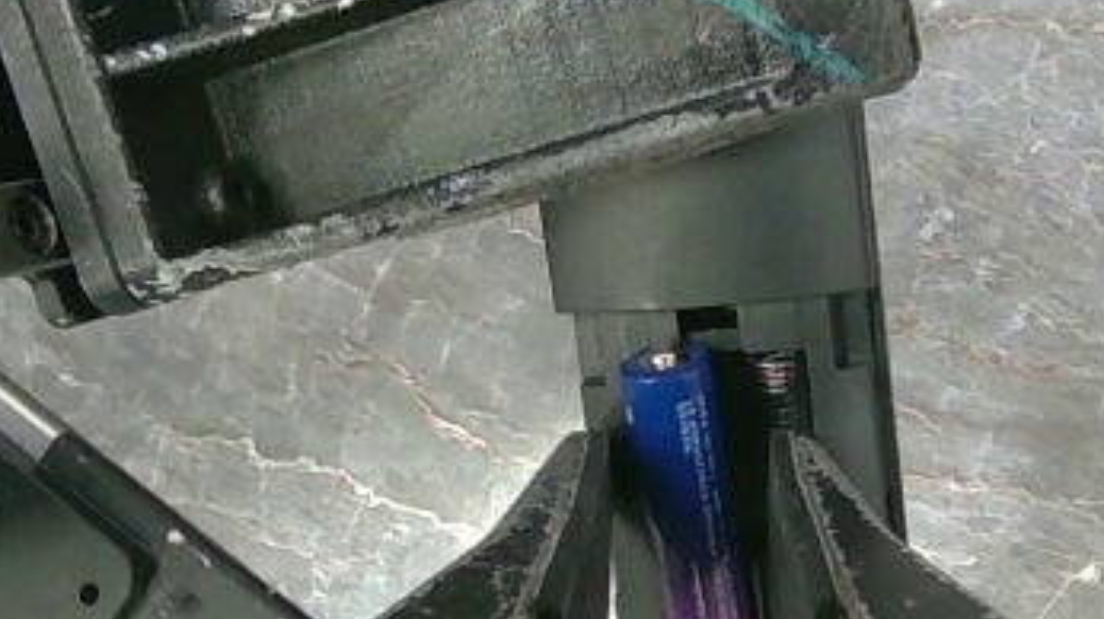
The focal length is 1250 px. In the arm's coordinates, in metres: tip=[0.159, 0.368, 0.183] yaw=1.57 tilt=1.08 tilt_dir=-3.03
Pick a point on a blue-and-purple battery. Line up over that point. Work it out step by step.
Blue-and-purple battery: at (665, 384)
Where the gripper would land: (687, 467)
Offset right in the picture ≈ 0.000 m
Offset up in the picture ≈ 0.008 m
Picture right, in the arm's axes = (cos(yaw), sin(yaw)) = (cos(1.57), sin(1.57)) = (0.001, 1.000)
Picture up, in the arm's axes = (-sin(yaw), cos(yaw)) = (-1.000, 0.001)
Move = offset right · picture right + offset up · picture up = 0.000 · (0.001, 1.000) + 0.008 · (-1.000, 0.001) = (-0.008, 0.000) m
Target = tip + move = (0.159, 0.368) + (-0.008, 0.000) = (0.151, 0.368) m
Length of the move = √((-0.008)² + 0.000²) = 0.008 m
Lined up to begin with (within 0.02 m)? 0.008 < 0.02, so yes
